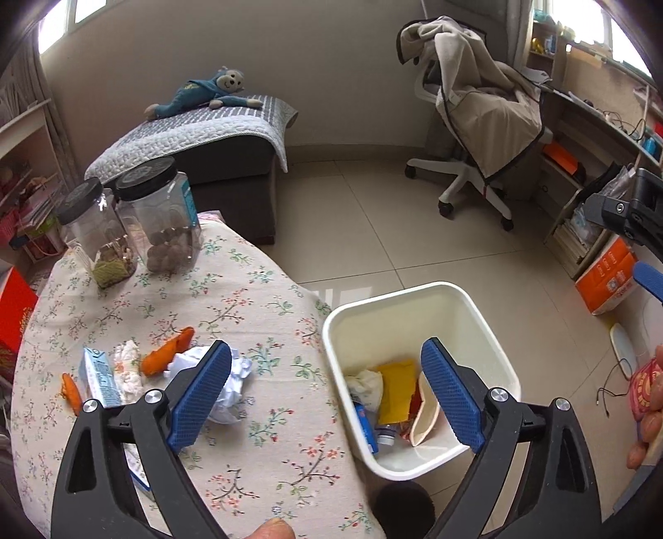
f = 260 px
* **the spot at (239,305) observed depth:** 31.5 cm
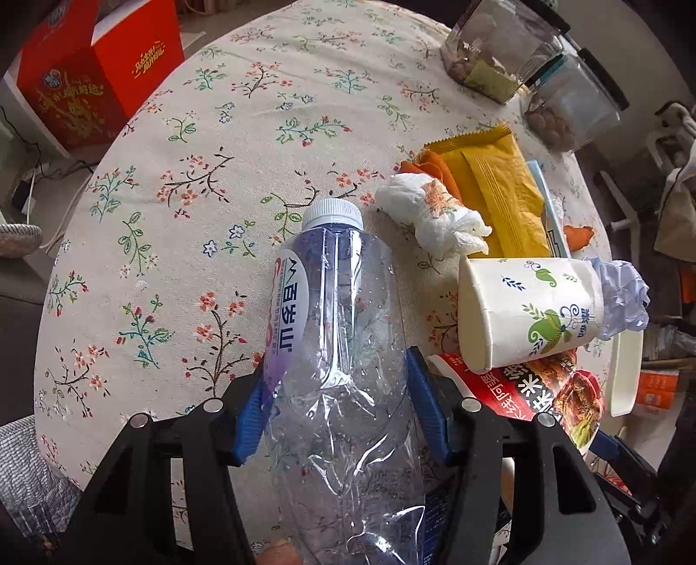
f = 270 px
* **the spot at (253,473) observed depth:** 12.4 cm
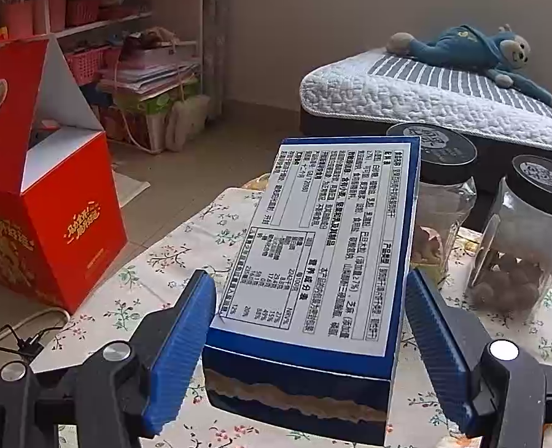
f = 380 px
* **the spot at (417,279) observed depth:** 10.7 cm
